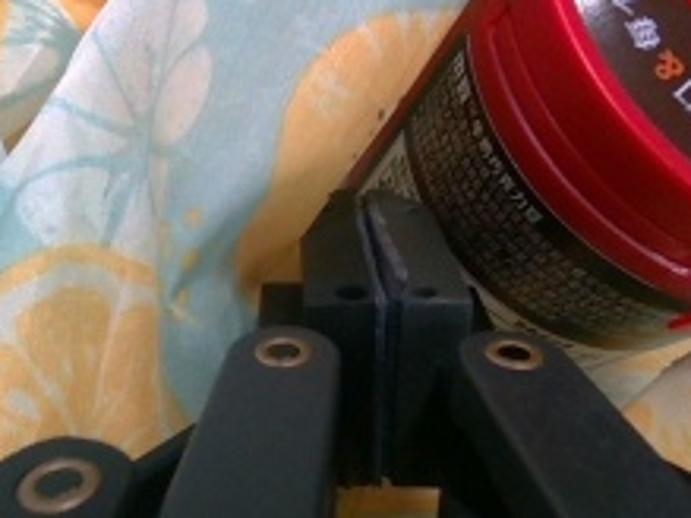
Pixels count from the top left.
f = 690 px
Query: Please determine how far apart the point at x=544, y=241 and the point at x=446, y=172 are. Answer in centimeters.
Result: 1.6
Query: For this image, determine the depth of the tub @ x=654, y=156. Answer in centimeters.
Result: 6.9
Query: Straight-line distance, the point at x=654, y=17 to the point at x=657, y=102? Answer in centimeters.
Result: 1.0
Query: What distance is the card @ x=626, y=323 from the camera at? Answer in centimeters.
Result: Not in frame.
